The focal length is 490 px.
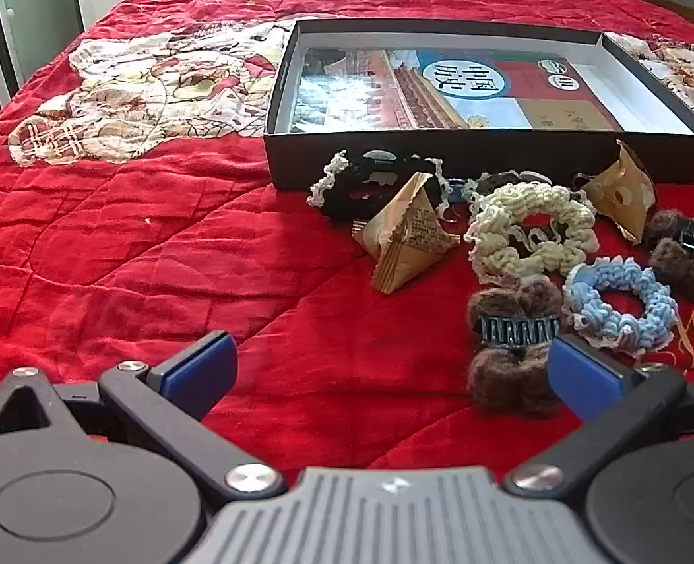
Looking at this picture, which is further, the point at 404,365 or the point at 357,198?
the point at 357,198

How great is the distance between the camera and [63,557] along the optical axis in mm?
45

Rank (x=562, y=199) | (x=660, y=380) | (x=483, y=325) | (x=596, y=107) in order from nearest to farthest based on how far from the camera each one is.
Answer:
(x=660, y=380) < (x=483, y=325) < (x=562, y=199) < (x=596, y=107)

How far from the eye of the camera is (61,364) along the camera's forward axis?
217mm

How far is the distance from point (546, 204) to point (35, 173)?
14.45 inches

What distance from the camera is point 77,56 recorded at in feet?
1.501

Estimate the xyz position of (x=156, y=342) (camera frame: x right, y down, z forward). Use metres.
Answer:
(-0.093, 0.031, 0.228)

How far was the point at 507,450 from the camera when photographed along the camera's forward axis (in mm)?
185

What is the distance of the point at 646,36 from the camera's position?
508 millimetres

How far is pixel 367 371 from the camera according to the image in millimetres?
212

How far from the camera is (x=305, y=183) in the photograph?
0.972 ft

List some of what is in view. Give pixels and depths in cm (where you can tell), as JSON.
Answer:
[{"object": "light blue scrunchie", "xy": [621, 304]}, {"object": "shallow black box", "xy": [654, 159], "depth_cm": 28.4}, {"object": "cream crocheted scrunchie", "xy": [528, 228], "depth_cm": 25.4}]

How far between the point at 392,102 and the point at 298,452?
27.9 cm

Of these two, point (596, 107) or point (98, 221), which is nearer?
point (98, 221)

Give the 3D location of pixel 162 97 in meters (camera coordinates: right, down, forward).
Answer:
(-0.171, -0.160, 0.401)

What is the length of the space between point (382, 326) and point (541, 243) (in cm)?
9.7

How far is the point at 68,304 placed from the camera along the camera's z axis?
9.61 inches

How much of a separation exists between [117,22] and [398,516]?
2.346 feet
